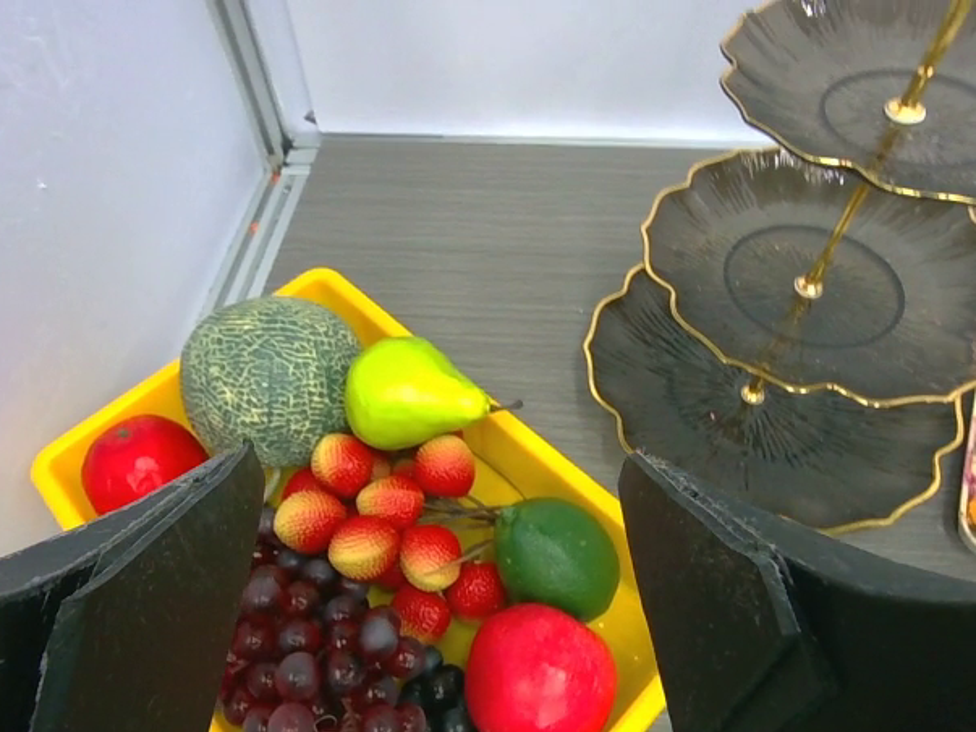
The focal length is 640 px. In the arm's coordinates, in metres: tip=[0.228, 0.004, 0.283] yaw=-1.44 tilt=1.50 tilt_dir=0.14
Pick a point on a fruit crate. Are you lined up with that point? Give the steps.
Fruit crate: pixel (517, 465)
Spot straight below the gripper: (477, 668)
Error right in the picture ~ 0.027 m
Error up in the picture ~ 0.129 m
Picture right, in the arm's axes = (cos(yaw), sin(yaw)) = (cos(-1.44), sin(-1.44)) = (0.130, -0.991)
Picture up, in the arm's axes = (-sin(yaw), cos(yaw)) = (0.991, 0.130)
Move = error right * picture right + error up * picture up = 0.027 * (0.130, -0.991) + 0.129 * (0.991, 0.130) = (0.131, -0.010) m
New position = tip + move = (0.228, 0.004) + (0.131, -0.010) = (0.359, -0.006) m
Length of the move = sqrt(0.131**2 + (-0.010)**2) = 0.131 m
Lined up (within 0.02 m)? 0.131 >= 0.02, so no
